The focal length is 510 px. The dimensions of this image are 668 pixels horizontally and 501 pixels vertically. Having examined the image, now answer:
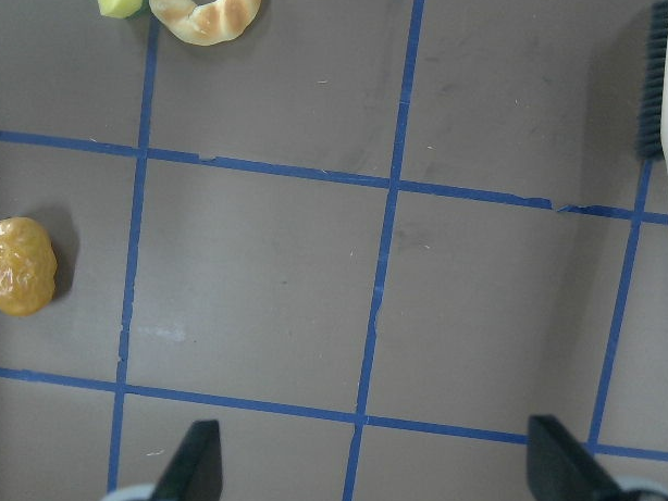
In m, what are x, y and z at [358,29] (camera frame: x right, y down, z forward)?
(0.023, -0.206, 0.470)

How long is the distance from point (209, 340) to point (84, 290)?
13.4 centimetres

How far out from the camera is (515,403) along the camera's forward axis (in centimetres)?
50.9

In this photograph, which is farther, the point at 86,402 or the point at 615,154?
the point at 86,402

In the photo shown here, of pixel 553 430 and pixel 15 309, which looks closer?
pixel 553 430

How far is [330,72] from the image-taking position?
0.475 m

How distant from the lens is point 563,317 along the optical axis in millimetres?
498

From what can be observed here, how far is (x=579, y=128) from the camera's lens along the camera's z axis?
47.7 cm

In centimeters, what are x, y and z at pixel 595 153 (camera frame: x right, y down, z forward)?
(24.9, -9.2, 47.9)

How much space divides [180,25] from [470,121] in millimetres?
281

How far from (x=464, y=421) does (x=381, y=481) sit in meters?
0.106

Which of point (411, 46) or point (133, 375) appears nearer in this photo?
point (411, 46)

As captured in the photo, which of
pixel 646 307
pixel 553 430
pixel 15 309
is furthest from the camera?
pixel 646 307

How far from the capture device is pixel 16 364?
0.511 metres

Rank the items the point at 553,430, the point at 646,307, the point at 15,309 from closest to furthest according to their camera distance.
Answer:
the point at 553,430, the point at 15,309, the point at 646,307

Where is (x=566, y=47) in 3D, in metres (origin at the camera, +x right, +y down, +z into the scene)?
(0.216, -0.189, 0.468)

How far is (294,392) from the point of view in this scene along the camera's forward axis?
511 mm

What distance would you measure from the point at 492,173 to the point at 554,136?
0.220 feet

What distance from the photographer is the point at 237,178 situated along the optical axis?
48.8cm

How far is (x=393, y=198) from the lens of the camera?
0.487 meters

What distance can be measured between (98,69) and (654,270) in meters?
0.570

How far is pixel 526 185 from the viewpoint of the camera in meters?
0.484

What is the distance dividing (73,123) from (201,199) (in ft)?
0.467
